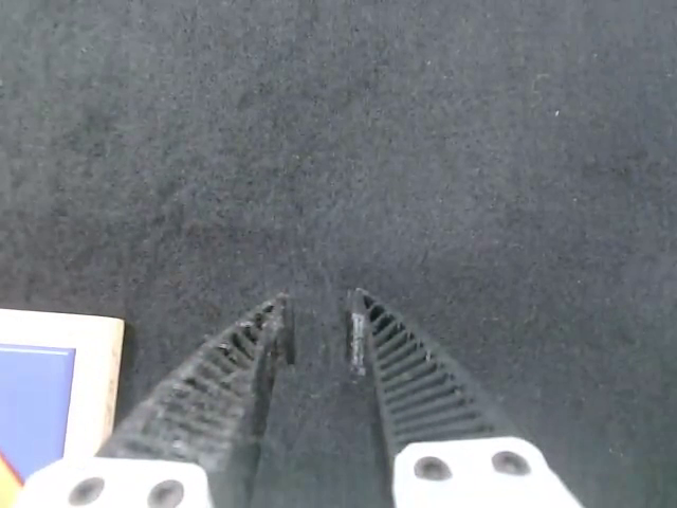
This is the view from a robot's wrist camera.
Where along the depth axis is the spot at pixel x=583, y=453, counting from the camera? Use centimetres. Approximately 16 centimetres.
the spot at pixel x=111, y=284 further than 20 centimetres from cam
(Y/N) N.
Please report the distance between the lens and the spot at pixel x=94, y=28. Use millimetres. 164 millimetres, roughly.
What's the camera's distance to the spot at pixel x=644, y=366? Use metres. Maybe 0.16 metres.
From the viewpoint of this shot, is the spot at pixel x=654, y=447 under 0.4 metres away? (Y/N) Y.
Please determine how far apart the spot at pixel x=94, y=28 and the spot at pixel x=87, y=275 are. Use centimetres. They're about 8 centimetres apart.
